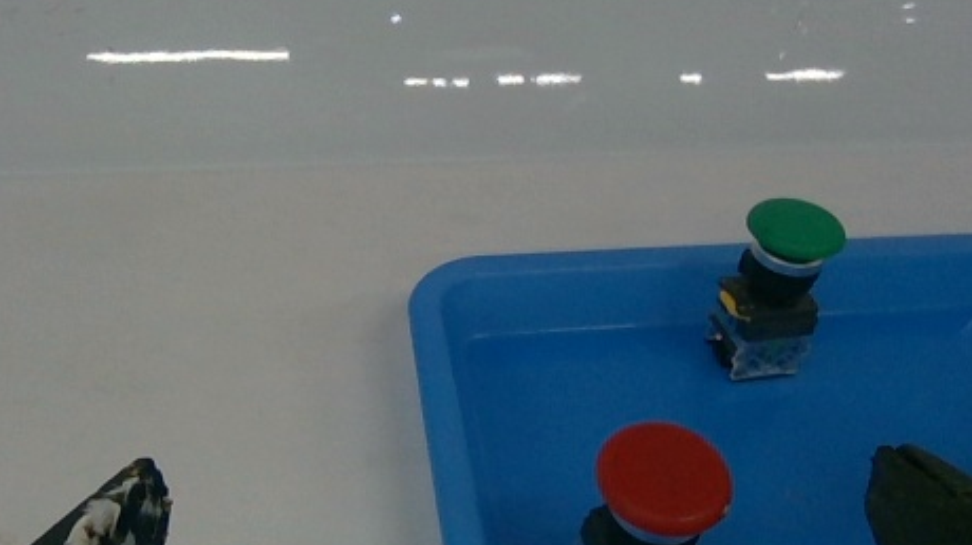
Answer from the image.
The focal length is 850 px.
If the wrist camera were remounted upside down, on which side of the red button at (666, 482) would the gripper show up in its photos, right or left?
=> right
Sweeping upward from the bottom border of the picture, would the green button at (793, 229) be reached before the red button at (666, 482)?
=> no
